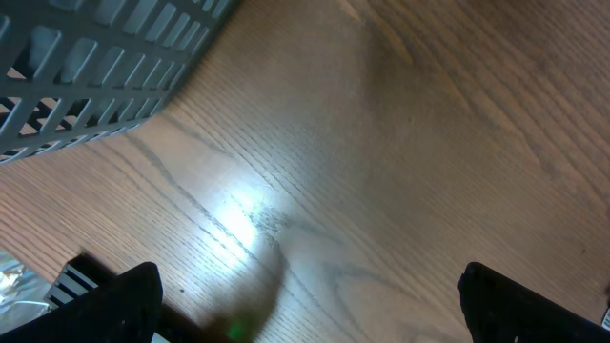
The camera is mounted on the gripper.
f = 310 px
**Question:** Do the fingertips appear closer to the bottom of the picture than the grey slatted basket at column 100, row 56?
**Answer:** yes

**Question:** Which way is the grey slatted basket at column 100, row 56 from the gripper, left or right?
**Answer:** left

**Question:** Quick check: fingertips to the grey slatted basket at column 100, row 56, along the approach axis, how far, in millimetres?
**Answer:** 106

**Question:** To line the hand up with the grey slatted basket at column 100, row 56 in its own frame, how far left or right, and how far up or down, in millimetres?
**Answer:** left by 112 and up by 55

